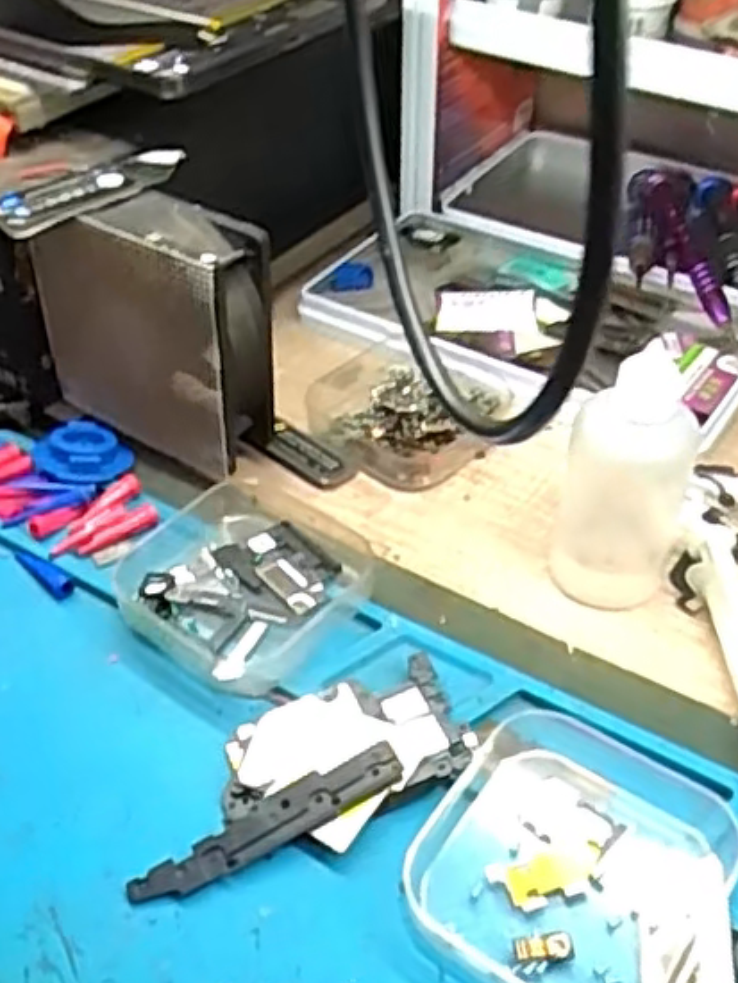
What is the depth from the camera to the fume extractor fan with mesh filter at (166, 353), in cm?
33.8
